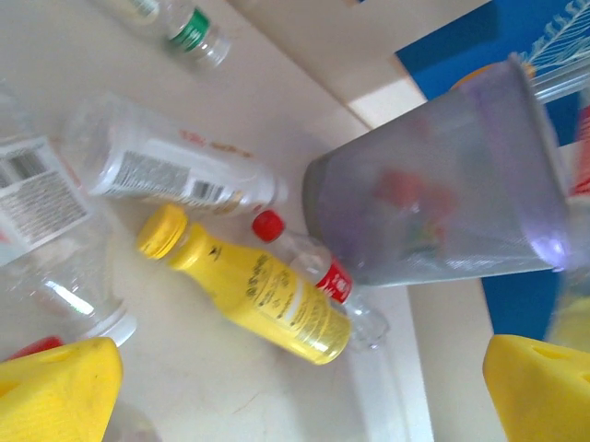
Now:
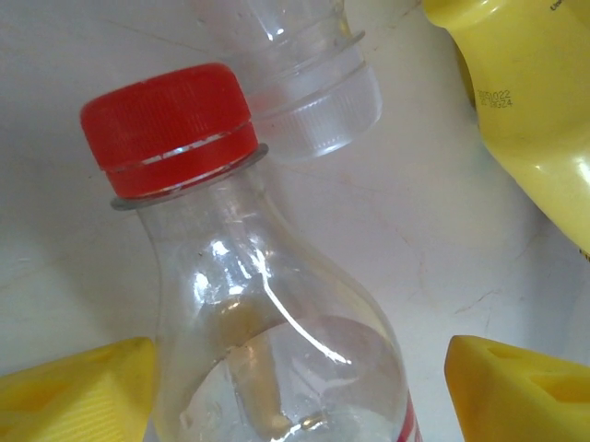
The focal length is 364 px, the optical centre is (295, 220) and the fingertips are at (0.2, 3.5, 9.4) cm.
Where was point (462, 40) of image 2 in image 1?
[188, 273]
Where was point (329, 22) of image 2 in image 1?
[108, 302]
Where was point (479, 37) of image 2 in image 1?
[194, 271]
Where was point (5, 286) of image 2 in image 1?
out of view
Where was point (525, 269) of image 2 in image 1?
[281, 372]
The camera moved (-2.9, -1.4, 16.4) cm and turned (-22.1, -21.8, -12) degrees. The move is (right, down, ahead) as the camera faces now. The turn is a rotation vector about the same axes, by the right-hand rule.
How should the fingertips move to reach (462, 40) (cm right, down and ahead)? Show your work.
In image 1: (188, 273)
Lens distortion: small
With the camera's turn undone = (188, 273) rotated by (22.1, 21.8, 12) degrees = (336, 122)
Parallax in x = 336 - 462 = -126 px
Pixels from centre = 336 - 295 = 41 px
Depth = (focal length × move right - pixels from centre × move ahead) / parallax = (364 × (-2.9) - 41 × 16.4) / (-126) = (-1055.6 - 672.4) / (-126) = -1728 / (-126) = 13.7 cm
Right of the camera ≈ 6.4 cm
Down from the camera ≈ -6.9 cm
From the fingertips = (right, down, depth) - fingertips = (6.4, -6.9, 13.7) - (0.2, 3.5, 9.4) = (6.2, -10.4, 4.3) cm
Between the fingers? no
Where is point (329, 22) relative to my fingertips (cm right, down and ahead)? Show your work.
In image 1: (108, 302)
Lens distortion: small
With the camera's turn undone = (108, 302) rotated by (22.1, 21.8, 12) degrees = (263, 135)
Parallax in y = 135 - 22 = 113 px
Pixels from centre = 135 - 220 = -85 px
Depth = (focal length × move down - pixels from centre × move ahead) / parallax = (364 × (-1.4) - (-85) × 16.4) / 113 = (-509.6 - (-1394)) / 113 = 884.4 / 113 = 7.8 cm
Right of the camera = (x - centre x) × depth / focal length = (329 - 295) × 7.8 / 364 = 0.7 cm
Down from the camera = (y - centre y) × depth / focal length = (22 - 220) × 7.8 / 364 = -4.2 cm
From the fingertips = (right, down, depth) - fingertips = (0.7, -4.2, 7.8) - (0.2, 3.5, 9.4) = (0.5, -7.7, -1.6) cm
Between the fingers? no
